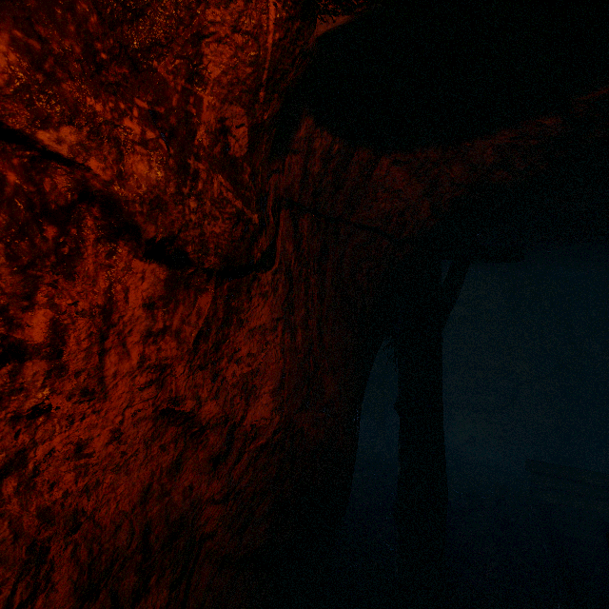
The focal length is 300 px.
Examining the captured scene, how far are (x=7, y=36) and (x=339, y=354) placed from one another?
7.82 ft

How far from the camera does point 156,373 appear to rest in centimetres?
115

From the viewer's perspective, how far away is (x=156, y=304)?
1090 millimetres

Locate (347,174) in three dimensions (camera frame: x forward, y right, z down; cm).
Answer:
(233, 33, -99)

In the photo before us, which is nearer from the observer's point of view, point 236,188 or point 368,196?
point 236,188

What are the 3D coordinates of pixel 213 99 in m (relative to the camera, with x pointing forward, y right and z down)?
(1.16, -0.35, -0.78)

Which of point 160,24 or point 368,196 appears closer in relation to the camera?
point 160,24

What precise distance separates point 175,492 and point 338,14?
2.10 meters

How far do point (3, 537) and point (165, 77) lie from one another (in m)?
1.44

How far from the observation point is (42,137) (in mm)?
840

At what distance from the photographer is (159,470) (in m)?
1.23

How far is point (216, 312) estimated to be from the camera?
135 centimetres

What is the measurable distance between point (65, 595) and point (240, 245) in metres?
1.32

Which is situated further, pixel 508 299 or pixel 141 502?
pixel 508 299

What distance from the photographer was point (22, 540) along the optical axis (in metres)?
0.82

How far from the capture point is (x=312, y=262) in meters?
2.24

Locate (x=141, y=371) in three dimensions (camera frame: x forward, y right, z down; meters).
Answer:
(1.09, -0.59, 0.24)

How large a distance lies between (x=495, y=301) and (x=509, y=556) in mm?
5152

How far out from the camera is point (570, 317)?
705 centimetres

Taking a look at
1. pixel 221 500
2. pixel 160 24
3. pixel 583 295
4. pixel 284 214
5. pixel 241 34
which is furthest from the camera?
pixel 583 295

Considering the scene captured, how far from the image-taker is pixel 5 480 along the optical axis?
0.79 m

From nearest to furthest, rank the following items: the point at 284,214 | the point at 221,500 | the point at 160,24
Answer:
the point at 160,24
the point at 221,500
the point at 284,214

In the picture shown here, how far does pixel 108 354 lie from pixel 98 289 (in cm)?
21
